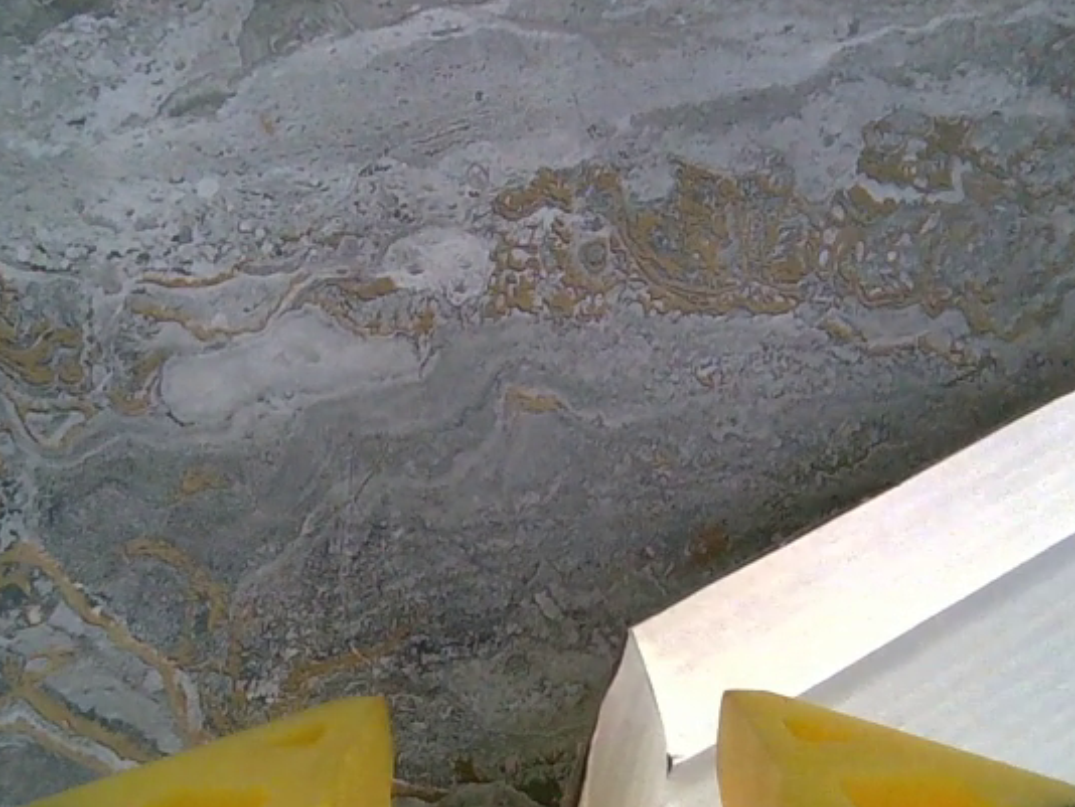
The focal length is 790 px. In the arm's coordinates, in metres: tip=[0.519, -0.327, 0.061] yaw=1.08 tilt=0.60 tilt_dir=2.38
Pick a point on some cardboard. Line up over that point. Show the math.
Cardboard: at (1023, 604)
Where the gripper would land: (511, 685)
Offset right in the image ≈ 0.092 m
Offset up in the image ≈ 0.012 m
Image right, in the arm's axes = (cos(yaw), sin(yaw)) = (cos(1.08), sin(1.08)) = (0.471, 0.882)
Image up, in the arm's axes = (-sin(yaw), cos(yaw)) = (-0.882, 0.471)
Move = offset right · image right + offset up · image up = 0.092 · (0.471, 0.882) + 0.012 · (-0.882, 0.471) = (0.033, 0.087) m
New position = tip + move = (0.519, -0.327) + (0.033, 0.087) = (0.552, -0.240) m
Distance to move = √(0.033² + 0.087²) = 0.093 m
Lined up already (within 0.02 m)? 0.093 ≥ 0.02, so no
